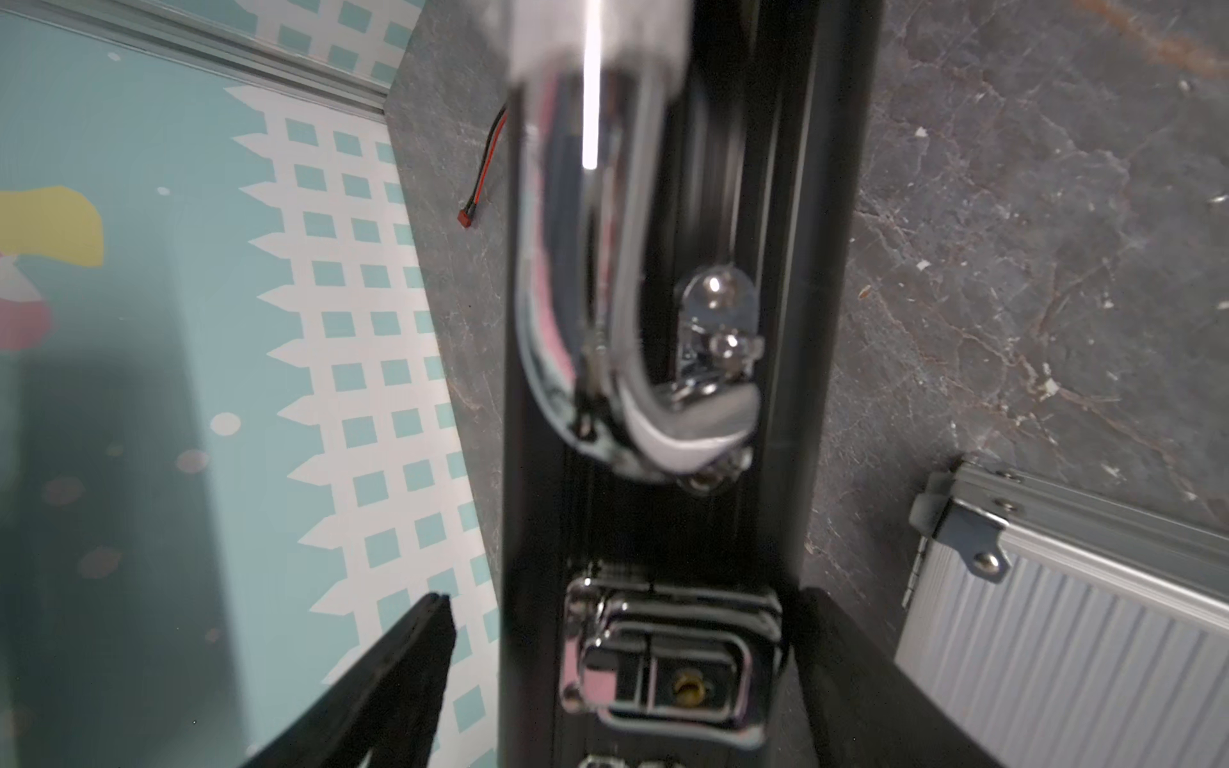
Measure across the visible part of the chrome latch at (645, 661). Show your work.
Physical size ~ 3.8 cm
Endpoints: (563, 655), (778, 671)
Apparent size = sqrt((778 - 563)**2 + (671 - 655)**2) = 216 px
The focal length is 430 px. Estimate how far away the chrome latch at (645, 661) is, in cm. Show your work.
Depth = focal length * physical size / apparent size = 430 * 3.8 / 216 = 7.6 cm
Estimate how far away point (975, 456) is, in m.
0.183
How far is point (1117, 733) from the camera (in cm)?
12.0
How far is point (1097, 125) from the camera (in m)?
0.153
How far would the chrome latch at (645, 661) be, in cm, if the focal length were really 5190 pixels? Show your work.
Depth = focal length * physical size / apparent size = 5190 * 3.8 / 216 = 91.3 cm
